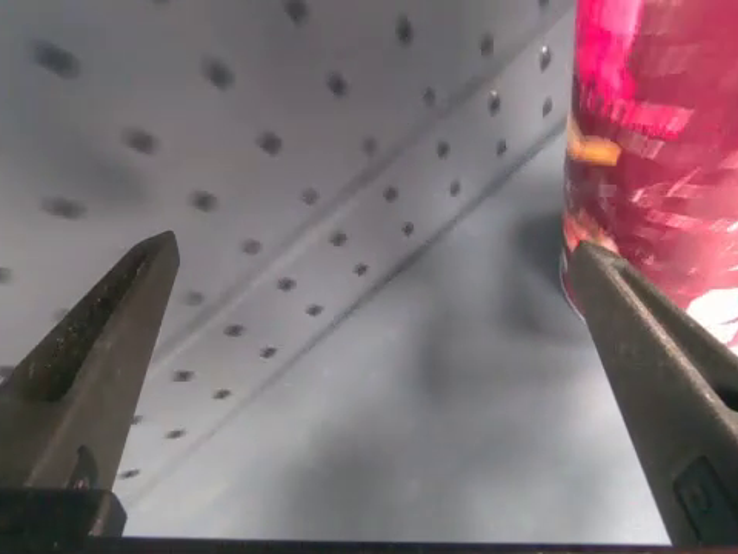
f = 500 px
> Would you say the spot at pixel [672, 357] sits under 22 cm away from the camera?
yes
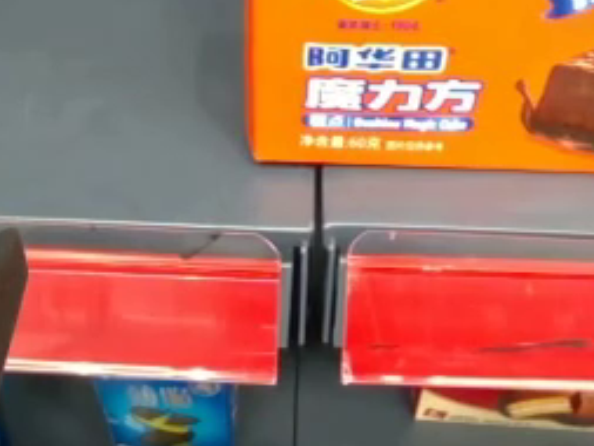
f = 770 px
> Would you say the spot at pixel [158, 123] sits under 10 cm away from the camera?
no
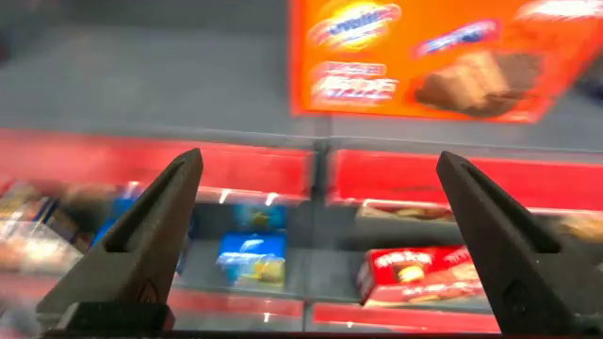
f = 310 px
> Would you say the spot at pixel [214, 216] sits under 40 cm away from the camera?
no
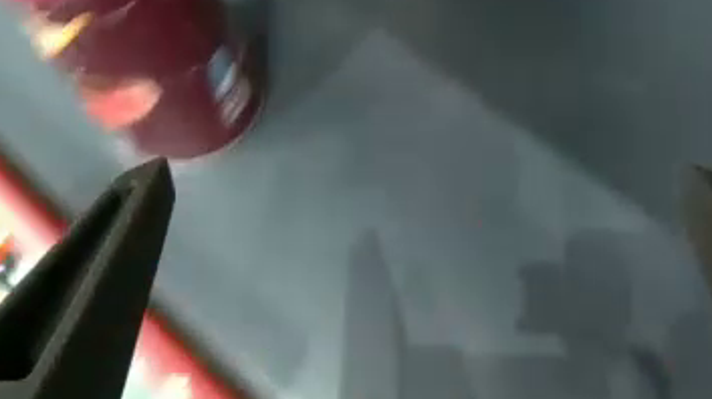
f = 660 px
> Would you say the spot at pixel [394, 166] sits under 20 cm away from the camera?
no
